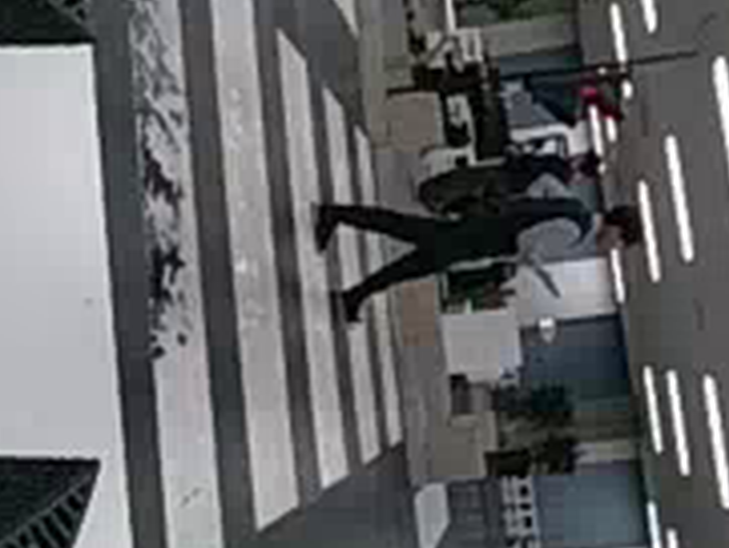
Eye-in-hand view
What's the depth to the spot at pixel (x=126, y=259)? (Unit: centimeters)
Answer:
238.9 centimeters
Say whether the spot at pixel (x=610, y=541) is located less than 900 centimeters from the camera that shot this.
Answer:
No
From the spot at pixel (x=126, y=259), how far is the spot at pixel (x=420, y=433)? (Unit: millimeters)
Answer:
4662 millimeters
